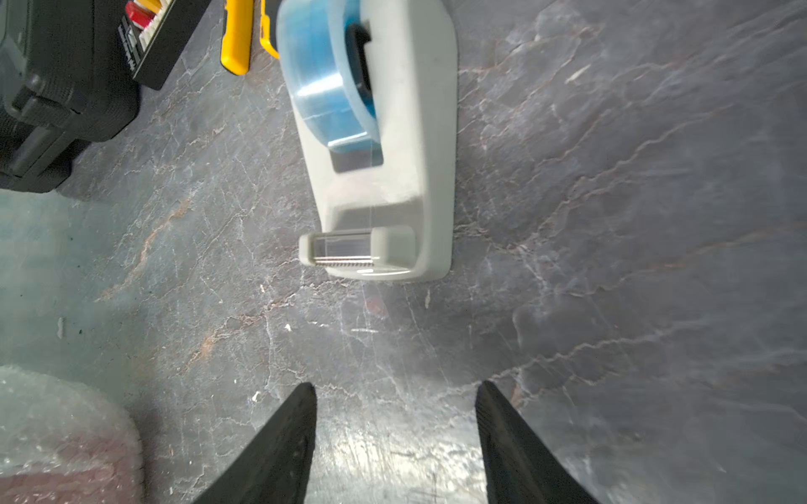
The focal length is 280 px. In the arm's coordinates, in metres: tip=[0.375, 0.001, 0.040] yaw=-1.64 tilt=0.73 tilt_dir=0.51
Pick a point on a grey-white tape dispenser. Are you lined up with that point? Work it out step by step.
Grey-white tape dispenser: pixel (406, 152)
Spot straight below the gripper: (432, 376)
Offset right in the picture ≈ 0.004 m
Offset up in the picture ≈ 0.081 m
Picture right, in the arm's axes = (cos(yaw), sin(yaw)) = (cos(-1.64), sin(-1.64)) = (-0.069, -0.998)
Picture up, in the arm's axes = (-sin(yaw), cos(yaw)) = (0.998, -0.069)
Move = offset right · picture right + offset up · picture up = 0.004 · (-0.069, -0.998) + 0.081 · (0.998, -0.069) = (0.081, -0.010) m
Goal = tip + move = (0.375, 0.001) + (0.081, -0.010) = (0.456, -0.009) m
Distance to move = √(0.081² + (-0.010)²) = 0.082 m
Lined up (within 0.02 m)? 0.082 ≥ 0.02, so no
